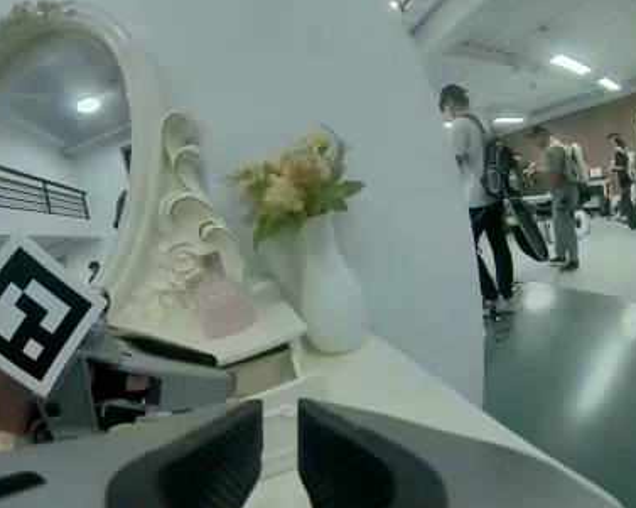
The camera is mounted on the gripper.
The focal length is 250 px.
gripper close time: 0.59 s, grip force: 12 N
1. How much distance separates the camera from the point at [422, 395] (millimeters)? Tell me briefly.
It's roughly 232 millimetres from the lens.
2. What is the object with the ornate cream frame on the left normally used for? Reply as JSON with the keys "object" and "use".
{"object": "mirror", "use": "looking at one's reflection"}
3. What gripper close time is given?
The gripper close time is 0.59 s.
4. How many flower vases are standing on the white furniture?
There is one flower vase.
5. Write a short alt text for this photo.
A gripper reaches toward a white vanity with a mirror and a vase of flowers, while people stand in a large room behind.
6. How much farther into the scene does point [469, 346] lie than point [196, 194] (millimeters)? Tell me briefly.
That's about 214 millimetres.
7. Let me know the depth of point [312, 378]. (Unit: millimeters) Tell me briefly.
The depth is 189 millimetres.
